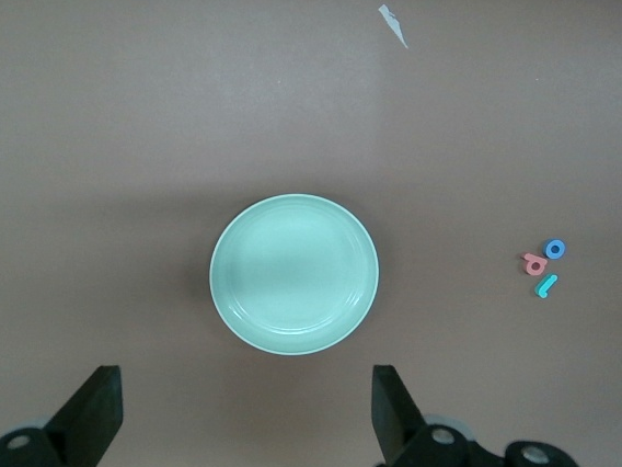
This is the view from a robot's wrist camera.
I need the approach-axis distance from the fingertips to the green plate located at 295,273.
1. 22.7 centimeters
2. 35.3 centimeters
2. 35.3 centimeters
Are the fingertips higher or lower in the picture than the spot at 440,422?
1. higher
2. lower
1. higher
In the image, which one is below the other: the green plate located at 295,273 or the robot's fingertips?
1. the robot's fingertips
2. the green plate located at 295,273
1. the robot's fingertips
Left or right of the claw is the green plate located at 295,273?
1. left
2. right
2. right
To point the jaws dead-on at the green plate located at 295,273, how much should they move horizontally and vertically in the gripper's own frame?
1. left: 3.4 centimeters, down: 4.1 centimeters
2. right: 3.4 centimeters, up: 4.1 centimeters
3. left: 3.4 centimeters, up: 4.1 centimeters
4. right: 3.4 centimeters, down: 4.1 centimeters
4. right: 3.4 centimeters, down: 4.1 centimeters
